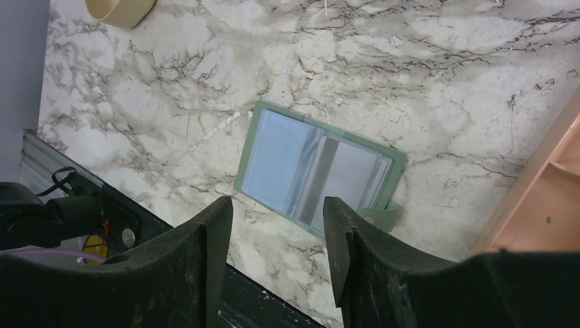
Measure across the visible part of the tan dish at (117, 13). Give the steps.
True size ~ 7.9 cm
Edge pixels: (89, 14), (146, 14)
Apparent size = 146 - 89 = 57 px
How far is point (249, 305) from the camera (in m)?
0.34
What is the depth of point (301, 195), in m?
0.29
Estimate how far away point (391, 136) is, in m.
0.26
